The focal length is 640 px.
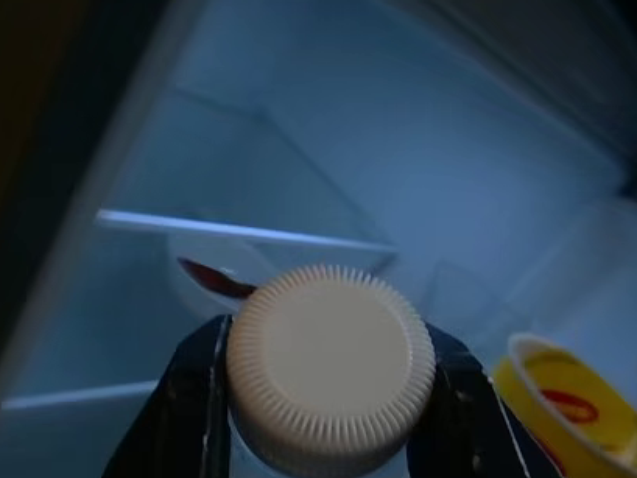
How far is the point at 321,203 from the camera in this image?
1.919ft

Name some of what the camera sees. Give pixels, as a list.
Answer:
- yellow container (580,424)

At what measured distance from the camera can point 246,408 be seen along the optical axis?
3.24 inches

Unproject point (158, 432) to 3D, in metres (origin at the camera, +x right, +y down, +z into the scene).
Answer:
(-0.020, 0.024, 0.075)

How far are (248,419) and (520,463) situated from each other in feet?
0.112

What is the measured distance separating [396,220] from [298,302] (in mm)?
473

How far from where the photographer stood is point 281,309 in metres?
0.092

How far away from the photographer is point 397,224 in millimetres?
560

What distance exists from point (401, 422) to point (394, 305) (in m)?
0.018

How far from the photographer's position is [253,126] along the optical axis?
23.70 inches

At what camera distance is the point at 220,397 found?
0.082m

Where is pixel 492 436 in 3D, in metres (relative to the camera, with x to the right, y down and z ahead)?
(0.021, 0.024, 0.077)

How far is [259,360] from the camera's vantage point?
0.086 metres

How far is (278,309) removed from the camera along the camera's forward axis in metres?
0.092
